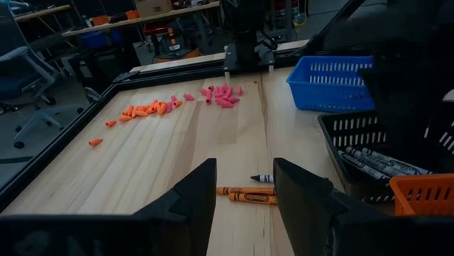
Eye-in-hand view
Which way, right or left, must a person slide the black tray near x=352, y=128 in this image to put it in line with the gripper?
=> Left.
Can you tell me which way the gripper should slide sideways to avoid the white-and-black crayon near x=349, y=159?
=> Left.
